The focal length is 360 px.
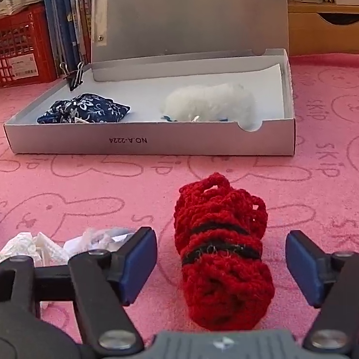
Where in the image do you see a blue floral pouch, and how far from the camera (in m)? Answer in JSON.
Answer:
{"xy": [83, 109], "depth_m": 0.360}

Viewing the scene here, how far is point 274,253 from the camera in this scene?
0.210 m

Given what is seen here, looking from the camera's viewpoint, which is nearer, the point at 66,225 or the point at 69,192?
the point at 66,225

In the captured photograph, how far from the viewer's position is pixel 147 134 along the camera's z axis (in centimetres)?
31.4

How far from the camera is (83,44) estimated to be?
0.583 metres

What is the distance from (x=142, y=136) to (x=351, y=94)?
0.255 metres

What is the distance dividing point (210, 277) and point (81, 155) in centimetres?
25.2

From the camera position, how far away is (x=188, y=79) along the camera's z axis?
486 mm

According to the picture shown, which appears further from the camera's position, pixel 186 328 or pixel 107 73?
pixel 107 73

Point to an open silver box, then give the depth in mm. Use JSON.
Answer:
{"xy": [151, 136], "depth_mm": 314}

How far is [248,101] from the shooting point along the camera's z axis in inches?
12.88

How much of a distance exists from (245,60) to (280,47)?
2.09 inches

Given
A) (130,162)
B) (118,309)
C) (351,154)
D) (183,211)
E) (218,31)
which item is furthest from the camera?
(218,31)

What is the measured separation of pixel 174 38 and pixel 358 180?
367 mm

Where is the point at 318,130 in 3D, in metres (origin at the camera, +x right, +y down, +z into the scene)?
(0.133, -0.047, 0.326)

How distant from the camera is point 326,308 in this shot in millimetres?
68

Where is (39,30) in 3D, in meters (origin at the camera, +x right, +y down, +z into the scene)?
(-0.251, -0.252, 0.560)

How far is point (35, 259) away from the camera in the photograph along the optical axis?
0.201 metres

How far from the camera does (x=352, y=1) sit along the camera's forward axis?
0.441 metres
